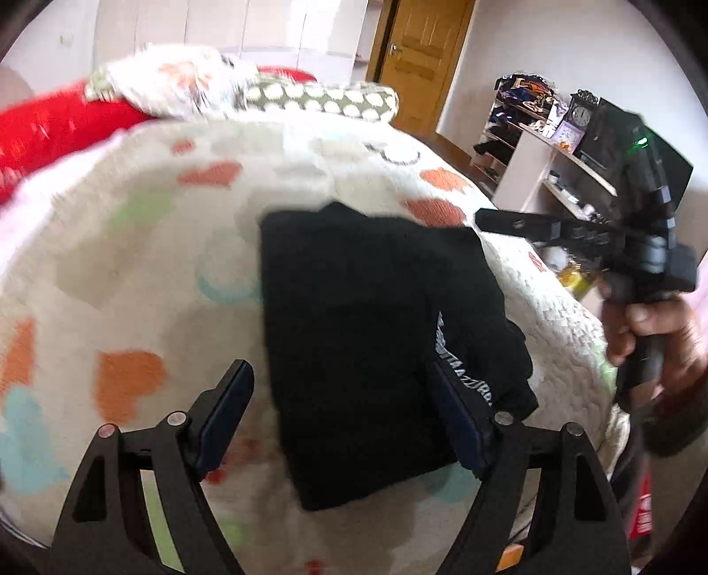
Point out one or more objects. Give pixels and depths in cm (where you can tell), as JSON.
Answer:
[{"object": "black pants", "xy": [367, 336]}, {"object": "white blanket", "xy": [133, 248], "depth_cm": 20.4}]

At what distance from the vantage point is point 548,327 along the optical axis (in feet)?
0.75

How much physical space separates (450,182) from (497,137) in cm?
190.9

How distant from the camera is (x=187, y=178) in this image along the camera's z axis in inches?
11.89

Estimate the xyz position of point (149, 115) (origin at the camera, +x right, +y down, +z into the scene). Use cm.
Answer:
(-48.1, -44.0, 45.8)

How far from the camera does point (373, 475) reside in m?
0.11

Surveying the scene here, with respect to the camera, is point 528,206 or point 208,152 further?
point 528,206

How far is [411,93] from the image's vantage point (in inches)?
89.93

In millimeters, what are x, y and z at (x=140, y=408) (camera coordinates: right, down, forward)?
(-119, 71, 120)

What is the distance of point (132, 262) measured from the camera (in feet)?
0.63

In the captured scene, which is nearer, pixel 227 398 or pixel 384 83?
pixel 227 398

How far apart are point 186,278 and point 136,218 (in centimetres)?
13.2

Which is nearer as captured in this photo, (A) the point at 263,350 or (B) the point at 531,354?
(A) the point at 263,350

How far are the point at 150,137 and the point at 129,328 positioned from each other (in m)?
0.47

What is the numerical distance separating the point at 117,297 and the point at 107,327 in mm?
29

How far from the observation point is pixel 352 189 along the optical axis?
1.075 ft

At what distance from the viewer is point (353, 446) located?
0.12 m

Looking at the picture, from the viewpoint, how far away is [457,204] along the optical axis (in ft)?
1.16
